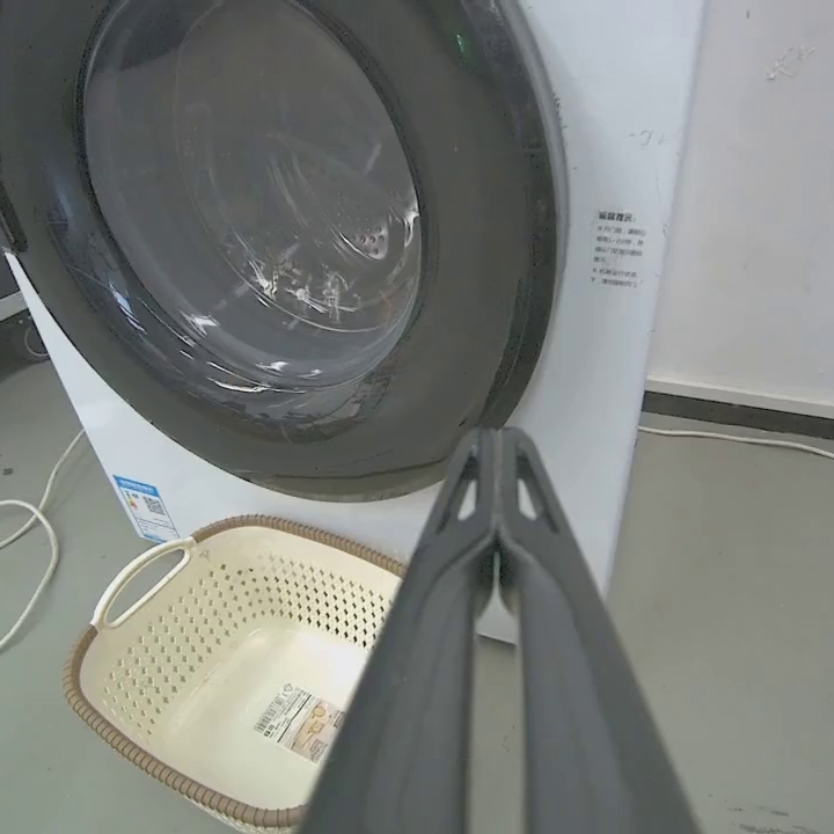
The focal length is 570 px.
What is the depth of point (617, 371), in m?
0.40
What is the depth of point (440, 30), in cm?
29.4
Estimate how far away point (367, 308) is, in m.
0.47
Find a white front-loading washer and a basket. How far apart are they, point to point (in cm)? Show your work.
White front-loading washer: at (329, 192), depth ≈ 43.5 cm
Basket: at (211, 675), depth ≈ 62.0 cm
Offset across the image ≈ 49.5 cm
Depth offset = 62.0 − 43.5 = 18.5 cm
Total distance = √(offset across the image² + depth offset²) = √(49.5² + 18.5²) = 52.8 cm
